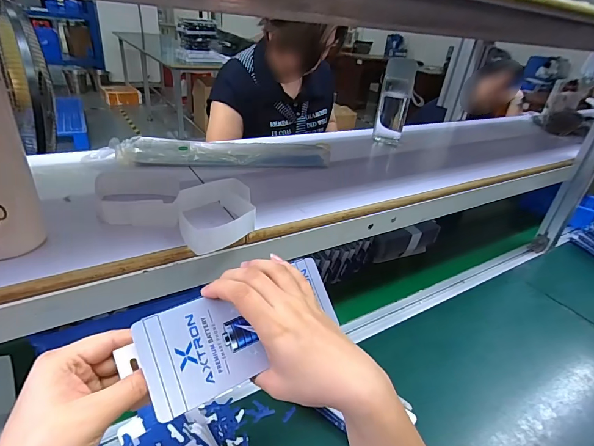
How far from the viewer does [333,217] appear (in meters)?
0.463

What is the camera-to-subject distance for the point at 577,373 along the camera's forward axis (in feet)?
1.855

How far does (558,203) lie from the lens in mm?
848

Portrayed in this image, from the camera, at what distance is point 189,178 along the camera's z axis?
502mm

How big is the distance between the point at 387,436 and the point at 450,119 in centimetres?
96.8

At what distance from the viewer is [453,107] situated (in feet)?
3.322

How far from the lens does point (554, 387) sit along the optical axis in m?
0.542

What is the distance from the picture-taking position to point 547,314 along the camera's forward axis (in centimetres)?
65.9

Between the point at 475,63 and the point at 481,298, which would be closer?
the point at 481,298

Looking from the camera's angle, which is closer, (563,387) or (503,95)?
(563,387)

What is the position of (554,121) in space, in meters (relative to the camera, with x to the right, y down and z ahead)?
(0.763, -0.302, 1.059)

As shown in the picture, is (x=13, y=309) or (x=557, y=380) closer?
(x=13, y=309)

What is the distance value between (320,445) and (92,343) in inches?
12.05

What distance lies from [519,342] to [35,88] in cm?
107.9

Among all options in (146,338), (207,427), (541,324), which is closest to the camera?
(146,338)

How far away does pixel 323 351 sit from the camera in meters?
0.277

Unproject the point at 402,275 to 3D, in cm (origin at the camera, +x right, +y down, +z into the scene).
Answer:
(24.3, 12.2, 82.5)

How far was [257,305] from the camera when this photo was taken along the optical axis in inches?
11.15

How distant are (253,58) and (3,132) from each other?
82.3 cm

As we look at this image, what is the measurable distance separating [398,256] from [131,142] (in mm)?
565

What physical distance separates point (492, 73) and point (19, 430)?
1.750 metres

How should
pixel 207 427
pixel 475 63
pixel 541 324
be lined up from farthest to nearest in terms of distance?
pixel 475 63 → pixel 541 324 → pixel 207 427

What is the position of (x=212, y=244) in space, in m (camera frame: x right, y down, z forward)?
(-0.084, 0.021, 0.356)
